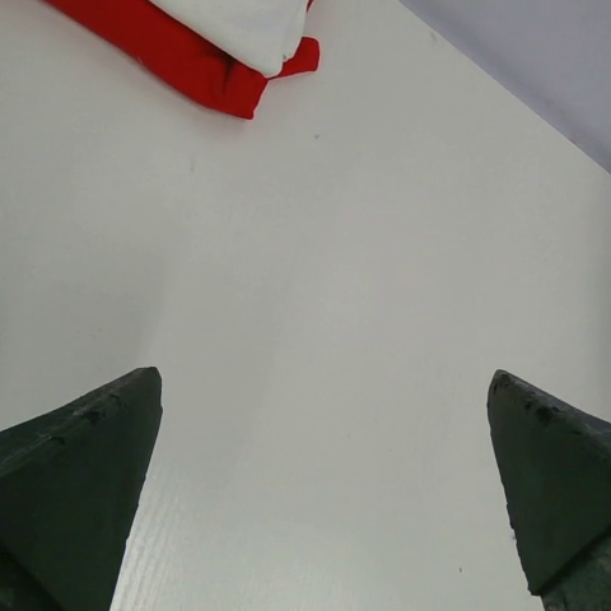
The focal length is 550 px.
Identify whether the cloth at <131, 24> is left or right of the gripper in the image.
left

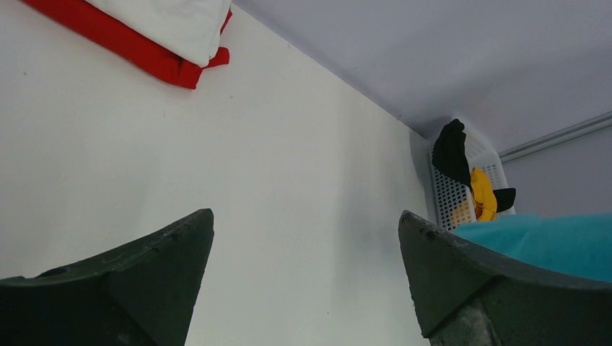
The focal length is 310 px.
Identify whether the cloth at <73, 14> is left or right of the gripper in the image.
left

